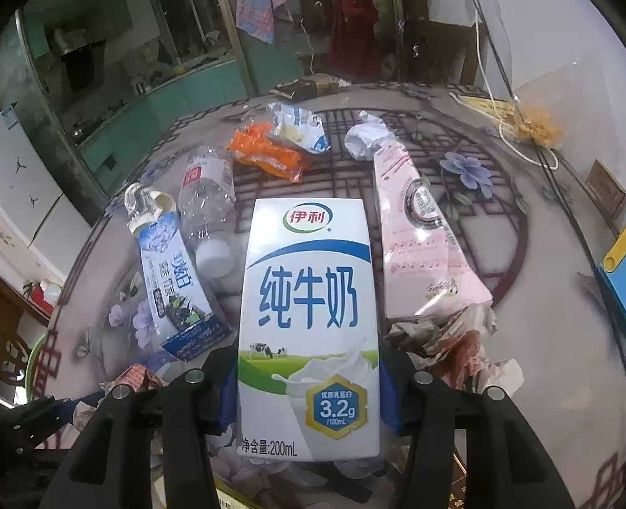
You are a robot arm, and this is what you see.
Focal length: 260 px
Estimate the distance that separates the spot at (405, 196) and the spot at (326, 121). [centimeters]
Around 28.2 cm.

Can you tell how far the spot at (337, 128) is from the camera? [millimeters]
It's roughly 372 mm from the lens.

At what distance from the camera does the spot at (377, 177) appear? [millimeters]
Maybe 210 mm.

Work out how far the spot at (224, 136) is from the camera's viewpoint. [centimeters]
Maybe 43.1 cm.

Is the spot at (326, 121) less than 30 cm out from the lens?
No

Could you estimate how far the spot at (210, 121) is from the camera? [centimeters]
51.7 cm.

